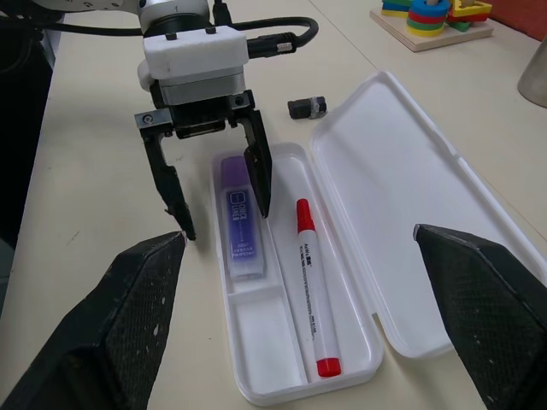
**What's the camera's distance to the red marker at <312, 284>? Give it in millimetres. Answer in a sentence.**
The red marker at <312, 284> sits 245mm from the camera.

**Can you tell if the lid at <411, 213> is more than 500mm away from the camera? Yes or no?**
no

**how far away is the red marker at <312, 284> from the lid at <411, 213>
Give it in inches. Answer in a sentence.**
Between the lid at <411, 213> and the red marker at <312, 284>, the distance is 3.3in.

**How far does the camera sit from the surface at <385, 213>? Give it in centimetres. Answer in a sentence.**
From the lens, the surface at <385, 213> is about 23.5cm away.

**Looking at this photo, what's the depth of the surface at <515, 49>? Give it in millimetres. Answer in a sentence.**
From the lens, the surface at <515, 49> is about 468mm away.

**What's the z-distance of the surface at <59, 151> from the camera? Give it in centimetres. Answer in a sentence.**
From the lens, the surface at <59, 151> is about 34.8cm away.

